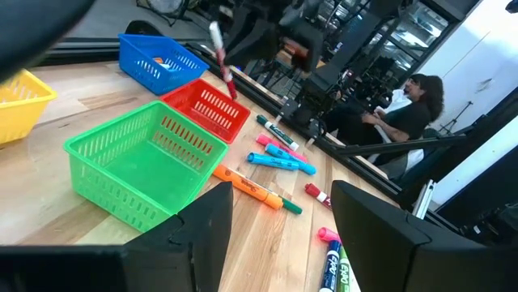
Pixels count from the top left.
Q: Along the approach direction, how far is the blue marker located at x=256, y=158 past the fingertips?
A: Approximately 0.329 m.
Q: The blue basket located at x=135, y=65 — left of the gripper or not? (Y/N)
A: Y
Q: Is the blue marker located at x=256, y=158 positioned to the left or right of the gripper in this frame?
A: Looks like left.
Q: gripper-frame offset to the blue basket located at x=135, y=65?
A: The fingertips will meet the blue basket located at x=135, y=65 after a gripper-frame move of 0.225 m to the left, 0.037 m up and 0.370 m forward.
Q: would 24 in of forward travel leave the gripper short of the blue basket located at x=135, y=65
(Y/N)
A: N
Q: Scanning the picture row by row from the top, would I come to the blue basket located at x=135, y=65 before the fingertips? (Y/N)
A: Y.
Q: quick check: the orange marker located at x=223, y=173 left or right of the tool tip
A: Left!
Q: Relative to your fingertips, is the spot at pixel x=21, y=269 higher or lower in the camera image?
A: The spot at pixel x=21, y=269 is lower in the camera image.
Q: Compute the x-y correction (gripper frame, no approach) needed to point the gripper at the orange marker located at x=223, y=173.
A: It's 0.064 m to the left and 0.105 m down.
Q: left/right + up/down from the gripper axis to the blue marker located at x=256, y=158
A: To center the blue marker located at x=256, y=158 on the tool axis, the gripper moves 0.019 m to the left and 0.118 m down.
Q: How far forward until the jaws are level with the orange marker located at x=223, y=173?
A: About 0.244 m, forward only.
